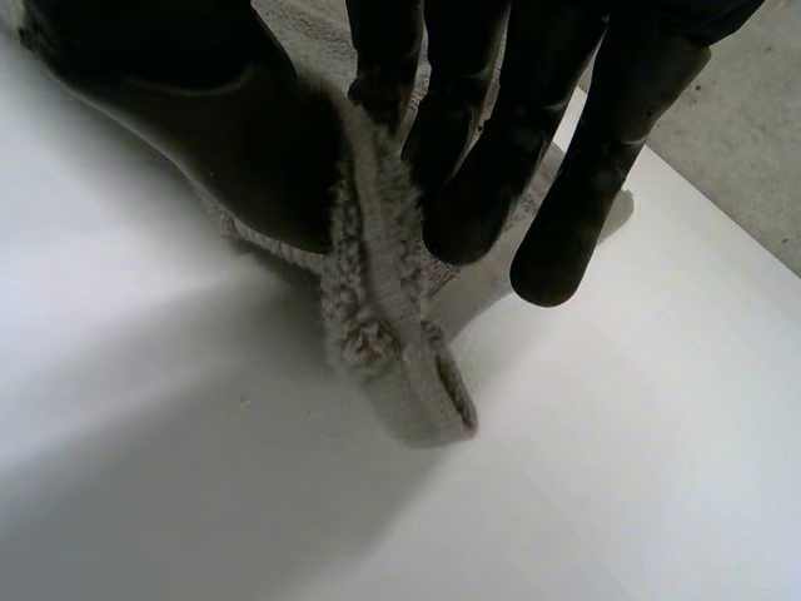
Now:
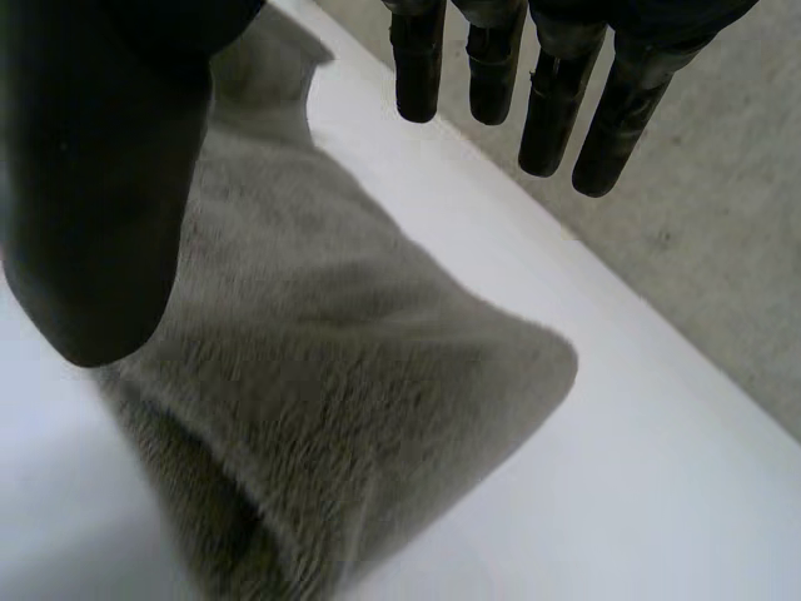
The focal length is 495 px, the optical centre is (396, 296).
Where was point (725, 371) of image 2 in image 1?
[755, 235]
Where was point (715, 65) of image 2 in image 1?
out of view
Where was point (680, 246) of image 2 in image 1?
[711, 97]
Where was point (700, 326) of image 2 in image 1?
[730, 188]
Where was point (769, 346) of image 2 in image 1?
out of view
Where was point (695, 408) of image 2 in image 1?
[716, 267]
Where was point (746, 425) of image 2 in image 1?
[774, 286]
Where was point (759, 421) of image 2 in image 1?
[789, 284]
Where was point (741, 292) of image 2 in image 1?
[780, 144]
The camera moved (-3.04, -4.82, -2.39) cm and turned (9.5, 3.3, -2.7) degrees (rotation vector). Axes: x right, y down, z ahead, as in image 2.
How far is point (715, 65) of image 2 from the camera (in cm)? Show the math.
Same point in image 1: out of view, so can't triangulate
Depth ≈ 56.9 cm
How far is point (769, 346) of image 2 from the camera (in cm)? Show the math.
Same point in image 1: out of view, so can't triangulate
Depth ≈ 57.5 cm
